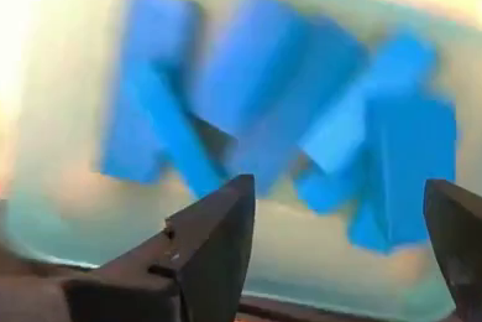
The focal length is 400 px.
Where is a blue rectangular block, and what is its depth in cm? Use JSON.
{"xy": [147, 87], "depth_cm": 17.6}
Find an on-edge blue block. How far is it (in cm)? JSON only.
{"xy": [403, 62], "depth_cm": 19.4}
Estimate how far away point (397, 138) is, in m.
0.176
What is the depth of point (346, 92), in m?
0.193
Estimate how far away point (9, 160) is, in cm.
20.8
